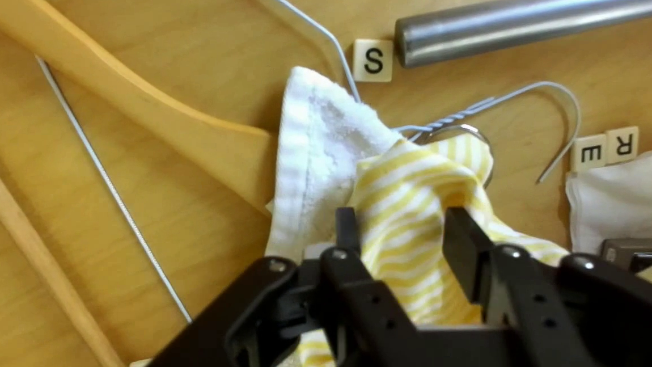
**Question:** In this picture, how far from the camera is the tiles at [372, 60]?
**Answer:** 196 millimeters

**Question:** If I drew a straight line from the tiles at [372, 60] to the white cloth at [326, 129], how long would it be?
**Answer:** 40 millimeters

**Question:** Give me the range from the camera to the white cloth at [326, 129].
**Answer:** 193 millimeters

